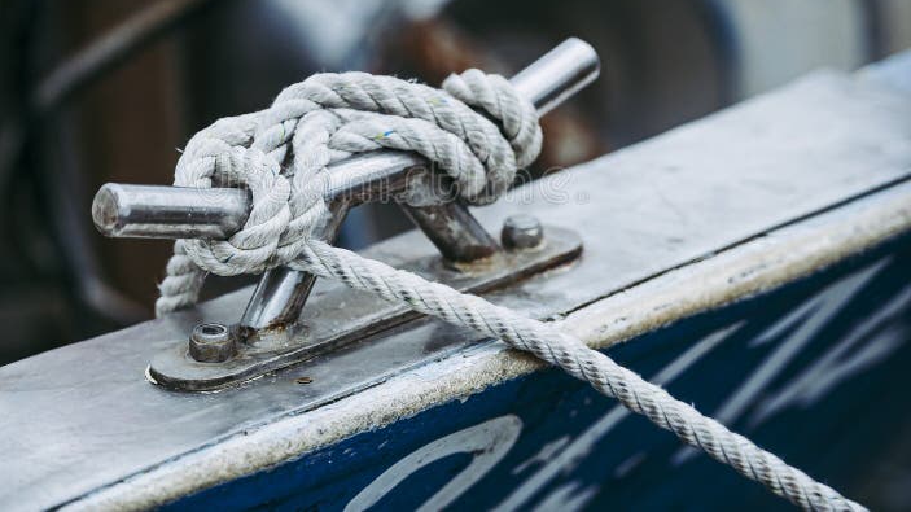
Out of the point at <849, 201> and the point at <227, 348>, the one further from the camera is the point at <849, 201>.
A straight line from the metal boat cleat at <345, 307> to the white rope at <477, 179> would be 7.8 centimeters long.
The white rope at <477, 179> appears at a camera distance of 66.2 centimeters.
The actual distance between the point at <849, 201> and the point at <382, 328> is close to 25.0 centimeters.
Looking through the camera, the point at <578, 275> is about 70.0 centimeters away.
